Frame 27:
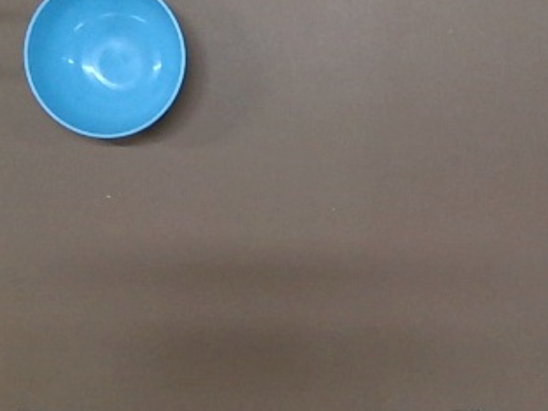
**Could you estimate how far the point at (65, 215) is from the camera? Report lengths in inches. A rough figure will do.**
25 in

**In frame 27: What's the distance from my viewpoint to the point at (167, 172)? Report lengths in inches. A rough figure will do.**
25 in

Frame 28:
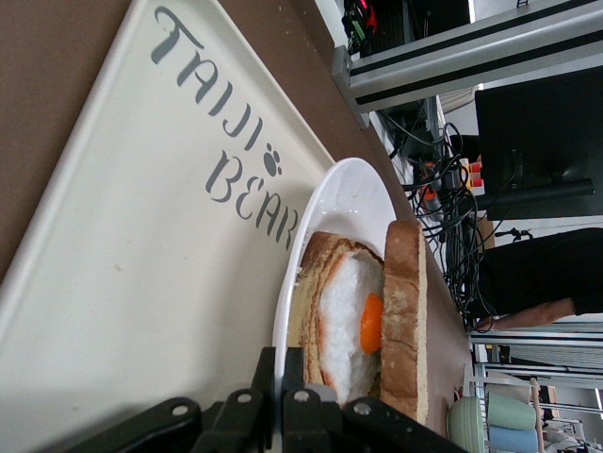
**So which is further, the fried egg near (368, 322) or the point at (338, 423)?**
the fried egg near (368, 322)

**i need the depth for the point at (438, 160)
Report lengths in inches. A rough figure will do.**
25 in

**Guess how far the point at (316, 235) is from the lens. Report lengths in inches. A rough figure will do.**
8 in

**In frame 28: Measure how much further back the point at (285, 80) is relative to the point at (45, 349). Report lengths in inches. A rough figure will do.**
6 in

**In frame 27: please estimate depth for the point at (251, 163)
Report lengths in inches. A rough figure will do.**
25 in

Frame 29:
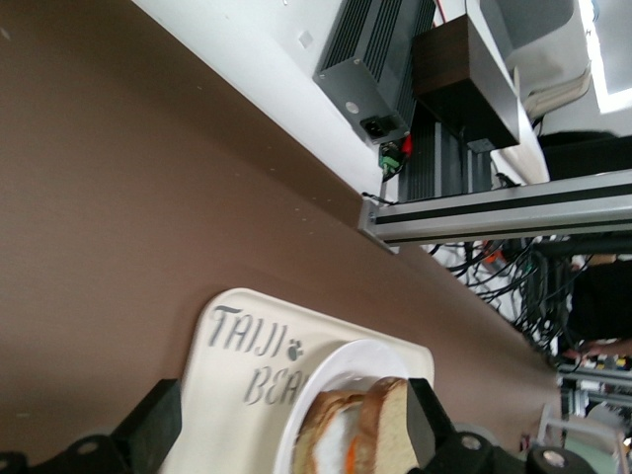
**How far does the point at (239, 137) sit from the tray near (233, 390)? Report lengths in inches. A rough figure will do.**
8 in

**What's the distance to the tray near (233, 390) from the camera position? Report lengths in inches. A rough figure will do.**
12 in

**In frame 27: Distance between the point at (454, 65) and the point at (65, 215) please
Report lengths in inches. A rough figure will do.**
15 in

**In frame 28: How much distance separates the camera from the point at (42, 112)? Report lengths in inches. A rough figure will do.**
4 in

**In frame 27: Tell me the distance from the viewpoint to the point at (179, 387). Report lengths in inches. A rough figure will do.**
26 in

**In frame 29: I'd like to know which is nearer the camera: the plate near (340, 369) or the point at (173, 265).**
the point at (173, 265)

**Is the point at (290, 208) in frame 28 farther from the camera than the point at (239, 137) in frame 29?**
no

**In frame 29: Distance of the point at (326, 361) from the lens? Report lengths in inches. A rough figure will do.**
13 in

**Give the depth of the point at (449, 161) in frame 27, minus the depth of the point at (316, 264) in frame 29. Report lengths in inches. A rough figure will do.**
9 in

